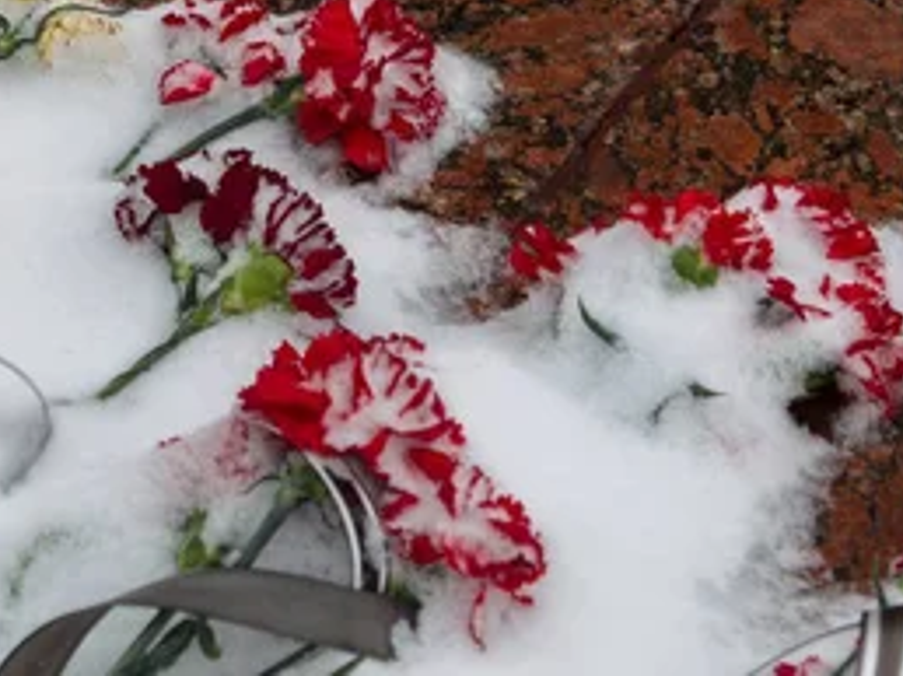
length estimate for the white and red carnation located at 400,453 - 114 mm.
